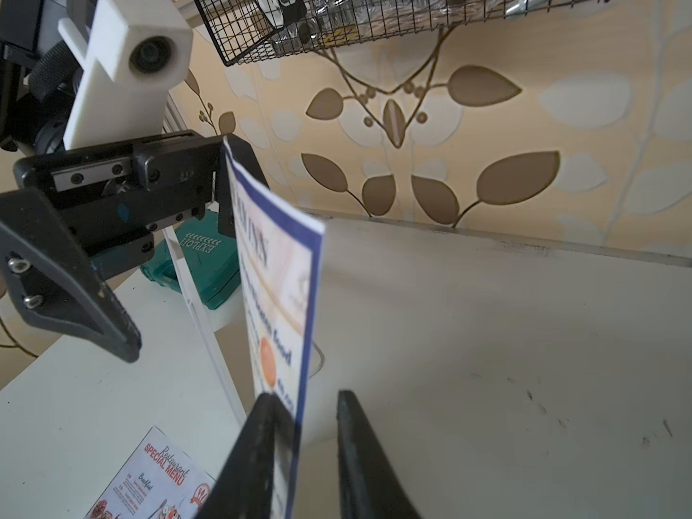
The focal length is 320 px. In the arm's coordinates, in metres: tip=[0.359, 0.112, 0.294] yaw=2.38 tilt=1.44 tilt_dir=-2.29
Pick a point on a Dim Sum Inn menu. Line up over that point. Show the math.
Dim Sum Inn menu: at (280, 237)
Spot straight below the gripper: (303, 410)
Gap right in the picture ≈ 0.011 m (measured parallel to the ground, though from here the point appears left of the landing spot)
Gap up in the picture ≈ 0.012 m
Picture right, in the arm's axes = (cos(yaw), sin(yaw)) = (cos(2.38), sin(2.38)) = (-0.724, 0.690)
Picture up, in the arm's axes = (-sin(yaw), cos(yaw)) = (-0.690, -0.724)
Move = gap right × picture right + gap up × picture up = 0.011 × (-0.724, 0.690) + 0.012 × (-0.690, -0.724) = (-0.016, -0.001) m
Target = tip + move = (0.359, 0.112) + (-0.016, -0.001) = (0.343, 0.111) m
Length of the move = √((-0.016)² + (-0.001)²) = 0.016 m
Lined up before moving (within 0.02 m)? 0.016 < 0.02, so yes
